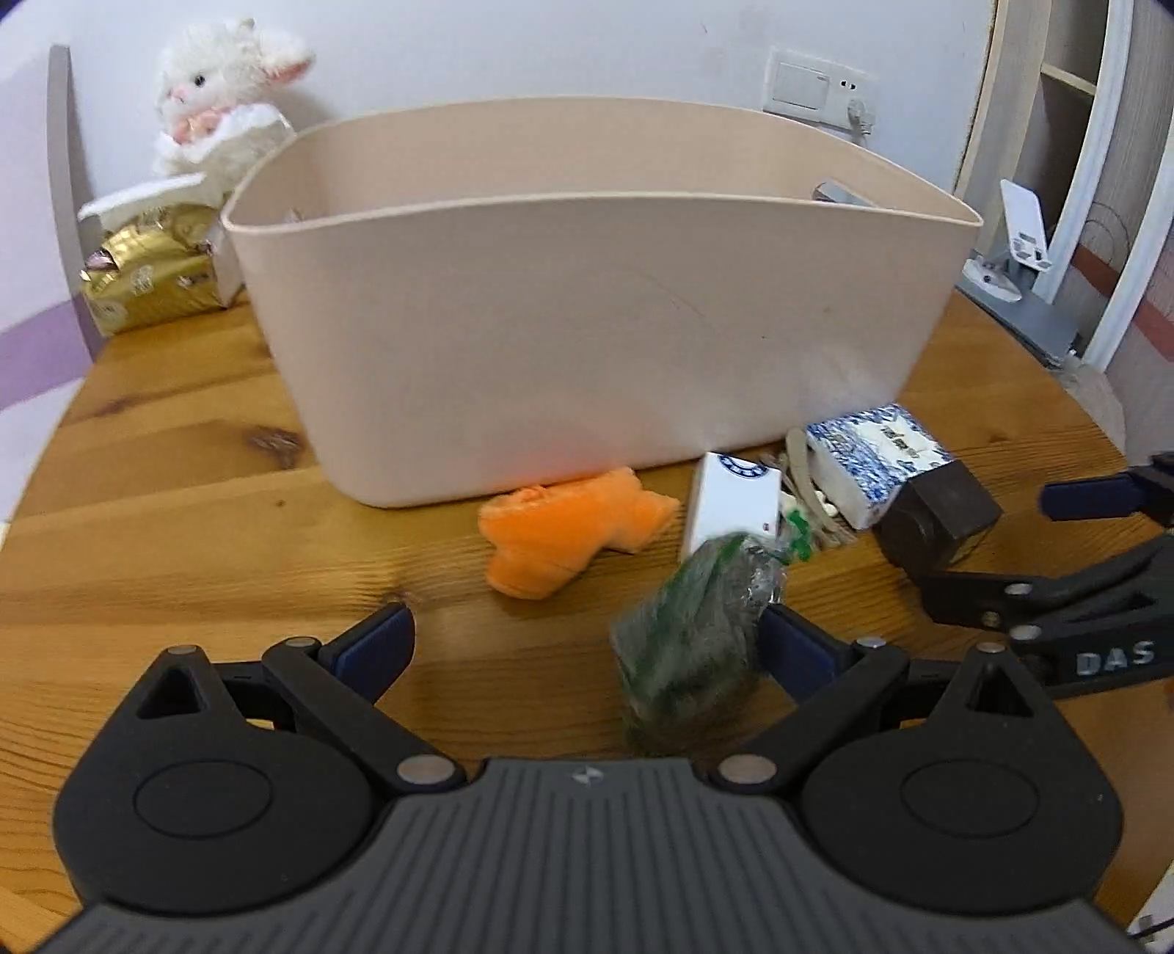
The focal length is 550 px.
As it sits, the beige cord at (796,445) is 2 centimeters tall.
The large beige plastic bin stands 12 centimeters high.
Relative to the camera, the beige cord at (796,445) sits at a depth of 21 centimeters.
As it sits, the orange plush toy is 3 centimeters tall.
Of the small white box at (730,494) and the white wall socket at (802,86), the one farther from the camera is the white wall socket.
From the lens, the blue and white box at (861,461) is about 20 centimeters away.
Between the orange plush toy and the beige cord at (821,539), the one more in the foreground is the orange plush toy.
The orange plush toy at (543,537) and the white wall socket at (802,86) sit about 63 centimeters from each other.
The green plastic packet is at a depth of 13 centimeters.
